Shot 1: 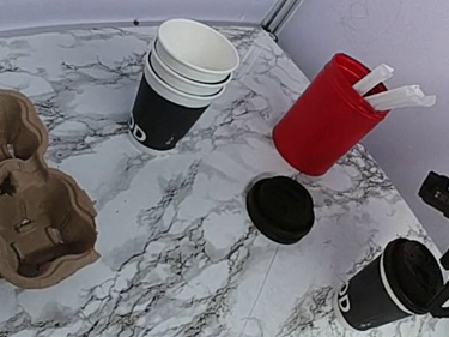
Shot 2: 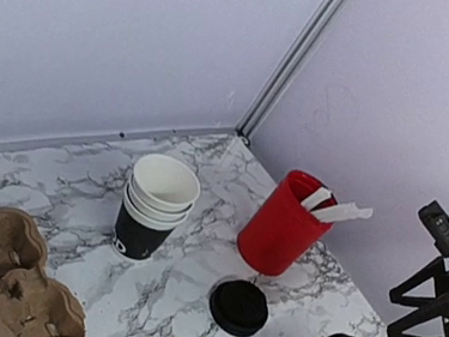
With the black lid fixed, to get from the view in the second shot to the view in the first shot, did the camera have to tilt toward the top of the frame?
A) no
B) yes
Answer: A)
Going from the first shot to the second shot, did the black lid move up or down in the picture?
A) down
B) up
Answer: A)
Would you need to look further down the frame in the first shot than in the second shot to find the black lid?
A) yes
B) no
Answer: B)
